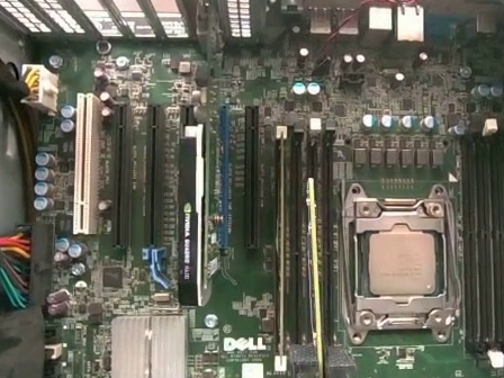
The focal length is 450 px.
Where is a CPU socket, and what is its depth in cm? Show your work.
Position in the image: (399, 276)
Opposite edges: (401, 199), (401, 329)
Apparent size = 329 - 199 = 130 px
True size ≈ 8.3 cm
Depth = focal length · true size / apparent size = 450 · 8.3 / 130 = 28.7 cm
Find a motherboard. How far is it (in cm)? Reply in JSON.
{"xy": [412, 225], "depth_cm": 28.8}
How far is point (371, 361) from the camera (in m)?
0.287
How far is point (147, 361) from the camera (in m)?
0.269
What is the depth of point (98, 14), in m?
0.251
